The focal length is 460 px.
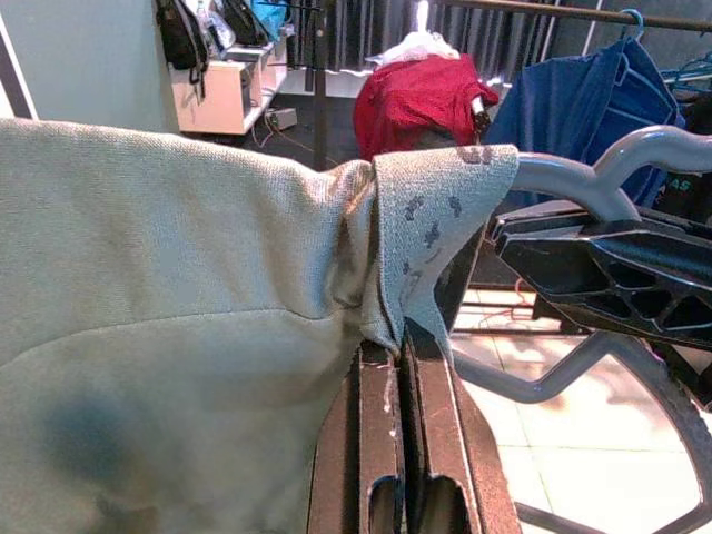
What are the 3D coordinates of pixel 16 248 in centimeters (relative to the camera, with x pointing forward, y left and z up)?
(10.0, 7.8, 0.4)

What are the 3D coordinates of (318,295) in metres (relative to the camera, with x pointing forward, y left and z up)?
(0.101, 0.009, -0.006)

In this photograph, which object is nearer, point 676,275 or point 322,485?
point 322,485

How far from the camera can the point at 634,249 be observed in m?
0.107

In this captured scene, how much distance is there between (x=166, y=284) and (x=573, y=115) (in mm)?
982

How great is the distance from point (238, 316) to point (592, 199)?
0.090 m

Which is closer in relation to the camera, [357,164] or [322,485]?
[322,485]

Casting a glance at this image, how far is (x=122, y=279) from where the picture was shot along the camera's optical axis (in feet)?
0.338

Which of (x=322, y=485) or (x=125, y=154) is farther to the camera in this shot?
(x=125, y=154)

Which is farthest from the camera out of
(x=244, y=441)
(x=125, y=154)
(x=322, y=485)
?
(x=244, y=441)

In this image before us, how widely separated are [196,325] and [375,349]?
4.6cm

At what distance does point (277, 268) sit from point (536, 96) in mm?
1003

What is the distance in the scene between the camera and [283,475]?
11.5 centimetres

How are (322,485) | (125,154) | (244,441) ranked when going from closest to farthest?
(322,485)
(125,154)
(244,441)

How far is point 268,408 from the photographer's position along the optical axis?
0.366 feet

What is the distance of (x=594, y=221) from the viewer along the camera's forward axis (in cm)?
11.3

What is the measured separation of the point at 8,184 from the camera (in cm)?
9.8

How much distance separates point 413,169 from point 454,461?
55mm

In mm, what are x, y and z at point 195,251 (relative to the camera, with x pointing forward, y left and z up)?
(101, 37, 3)

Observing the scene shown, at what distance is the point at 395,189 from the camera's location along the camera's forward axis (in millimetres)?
88

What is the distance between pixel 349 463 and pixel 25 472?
9.4 cm

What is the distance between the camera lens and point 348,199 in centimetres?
9.5

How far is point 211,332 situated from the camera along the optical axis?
0.351 feet
